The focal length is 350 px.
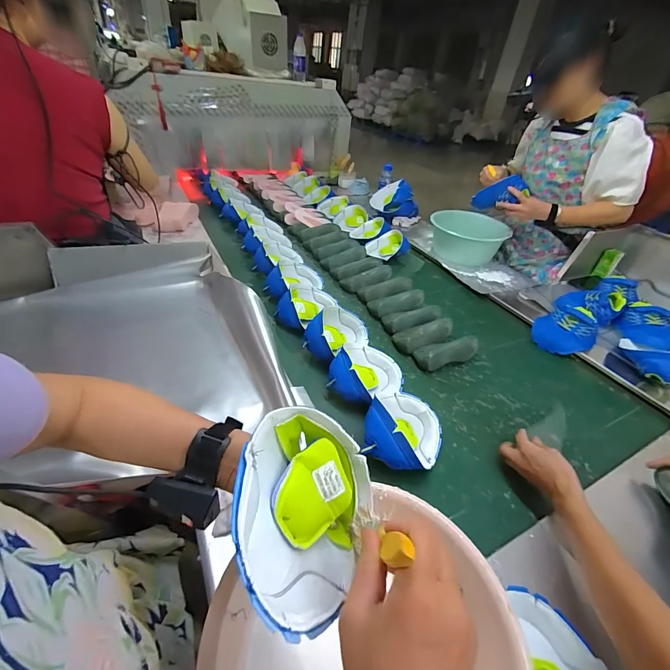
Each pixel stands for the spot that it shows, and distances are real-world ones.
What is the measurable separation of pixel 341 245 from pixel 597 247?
1.080 m

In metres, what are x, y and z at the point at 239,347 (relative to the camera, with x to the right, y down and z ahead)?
(-0.227, 0.029, 0.822)

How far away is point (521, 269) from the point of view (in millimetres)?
1384

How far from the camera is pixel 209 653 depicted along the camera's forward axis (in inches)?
12.46

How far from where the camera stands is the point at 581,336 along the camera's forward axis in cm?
98.2

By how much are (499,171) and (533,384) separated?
927mm

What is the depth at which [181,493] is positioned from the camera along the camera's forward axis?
342 millimetres

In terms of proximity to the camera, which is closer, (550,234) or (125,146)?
(125,146)

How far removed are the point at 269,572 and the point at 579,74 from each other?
5.003ft

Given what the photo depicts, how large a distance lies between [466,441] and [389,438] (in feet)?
0.682

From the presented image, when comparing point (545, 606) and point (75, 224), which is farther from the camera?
point (75, 224)

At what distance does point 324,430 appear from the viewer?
0.337 m

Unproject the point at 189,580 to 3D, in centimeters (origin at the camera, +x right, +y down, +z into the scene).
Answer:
(-22.1, 37.2, 52.5)

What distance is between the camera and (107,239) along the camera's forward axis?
91.8cm

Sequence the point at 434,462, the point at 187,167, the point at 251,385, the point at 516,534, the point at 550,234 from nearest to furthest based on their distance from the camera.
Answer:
the point at 516,534 < the point at 434,462 < the point at 251,385 < the point at 550,234 < the point at 187,167

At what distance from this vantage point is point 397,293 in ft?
3.601

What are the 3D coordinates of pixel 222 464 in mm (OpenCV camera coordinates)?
(-117, 135, 362)

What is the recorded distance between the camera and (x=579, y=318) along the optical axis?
39.99 inches

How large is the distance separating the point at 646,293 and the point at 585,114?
0.725 m

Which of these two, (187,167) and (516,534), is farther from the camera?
(187,167)

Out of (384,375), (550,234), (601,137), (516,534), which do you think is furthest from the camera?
(550,234)

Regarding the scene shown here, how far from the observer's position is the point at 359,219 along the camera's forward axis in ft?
5.373

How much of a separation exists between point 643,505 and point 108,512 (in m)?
0.924
